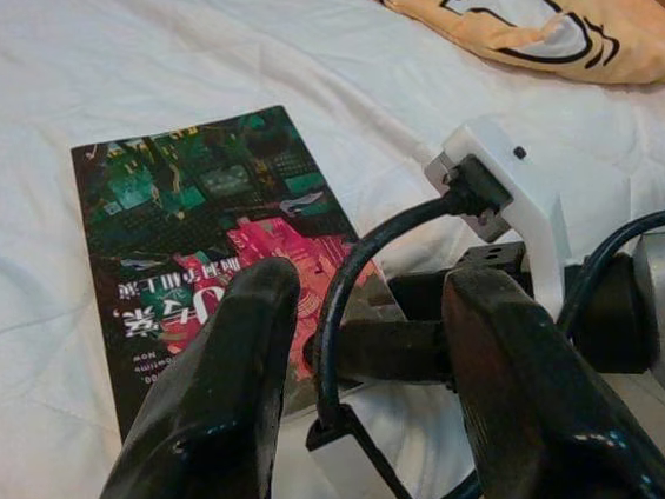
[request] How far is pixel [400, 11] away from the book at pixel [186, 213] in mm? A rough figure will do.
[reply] 310
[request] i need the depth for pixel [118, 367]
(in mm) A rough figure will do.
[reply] 207
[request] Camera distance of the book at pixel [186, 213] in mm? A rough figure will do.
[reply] 258
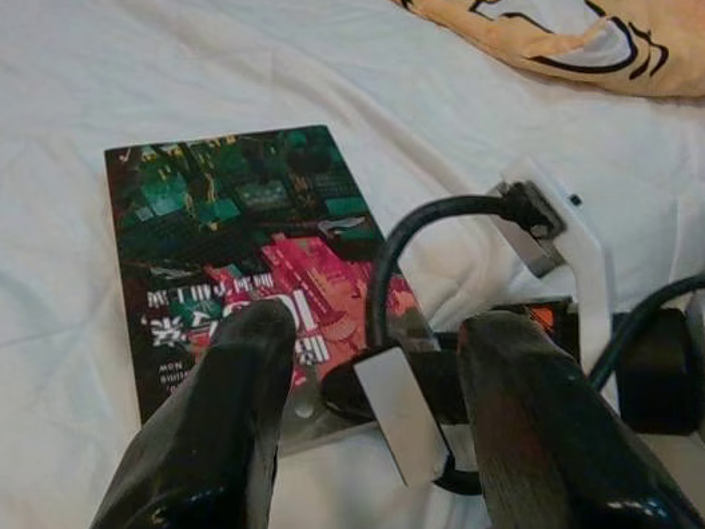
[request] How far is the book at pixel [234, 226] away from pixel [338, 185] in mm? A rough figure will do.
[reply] 67
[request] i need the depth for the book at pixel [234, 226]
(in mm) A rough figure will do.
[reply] 283
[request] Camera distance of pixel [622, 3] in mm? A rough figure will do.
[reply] 437
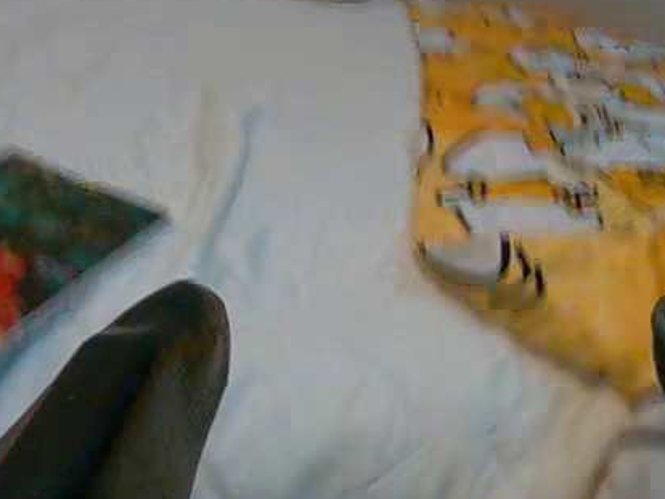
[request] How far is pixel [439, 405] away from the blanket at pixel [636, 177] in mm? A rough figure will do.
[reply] 391
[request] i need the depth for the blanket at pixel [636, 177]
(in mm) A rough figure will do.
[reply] 623
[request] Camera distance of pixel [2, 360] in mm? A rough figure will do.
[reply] 354
